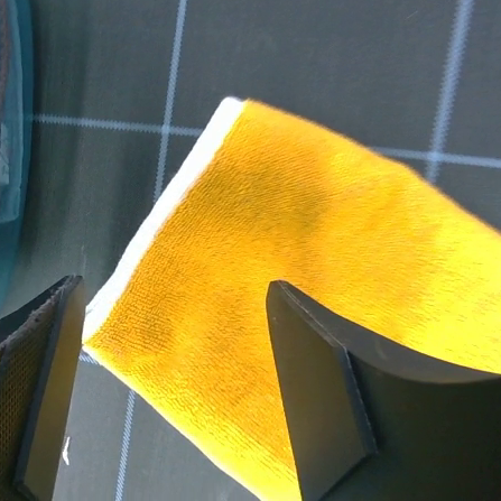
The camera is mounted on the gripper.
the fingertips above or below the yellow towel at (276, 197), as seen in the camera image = Below
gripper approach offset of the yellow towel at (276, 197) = 2.7 cm
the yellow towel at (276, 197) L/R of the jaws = Right
